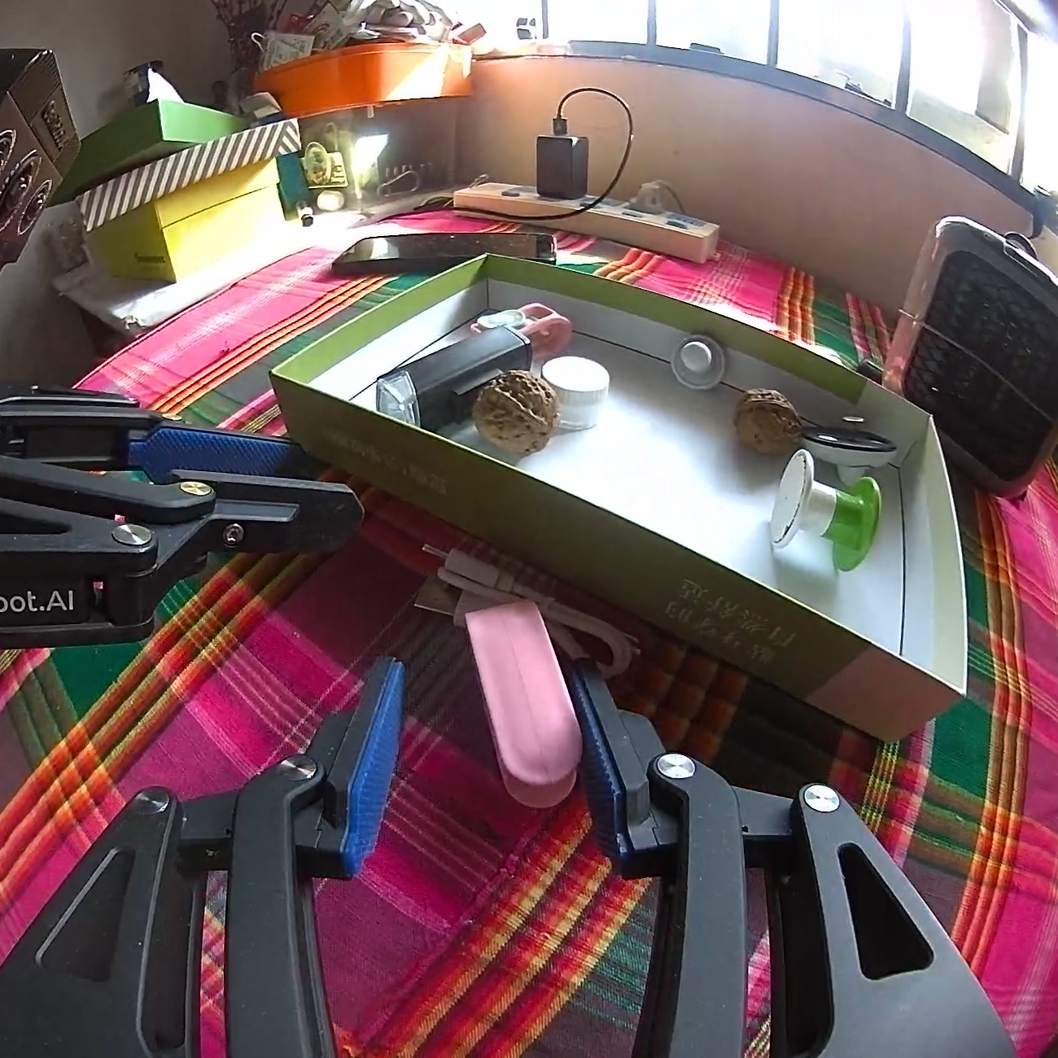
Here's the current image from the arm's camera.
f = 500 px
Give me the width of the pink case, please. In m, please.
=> 0.018 m
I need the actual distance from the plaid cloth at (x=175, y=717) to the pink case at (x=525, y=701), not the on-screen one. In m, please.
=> 0.103 m
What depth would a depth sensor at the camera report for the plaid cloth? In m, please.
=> 0.122 m
